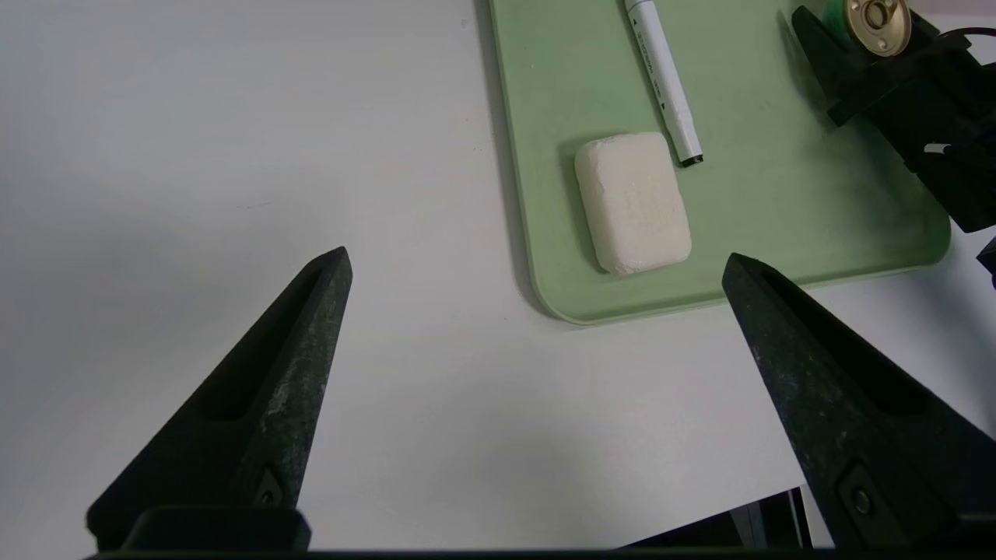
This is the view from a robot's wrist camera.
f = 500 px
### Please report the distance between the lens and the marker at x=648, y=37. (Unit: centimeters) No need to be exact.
34 cm

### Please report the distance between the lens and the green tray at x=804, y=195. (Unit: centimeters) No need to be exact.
39 cm

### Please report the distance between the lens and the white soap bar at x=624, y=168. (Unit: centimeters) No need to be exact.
31 cm

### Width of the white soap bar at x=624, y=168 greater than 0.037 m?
yep

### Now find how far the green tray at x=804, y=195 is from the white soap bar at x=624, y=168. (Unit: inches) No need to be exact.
7 in

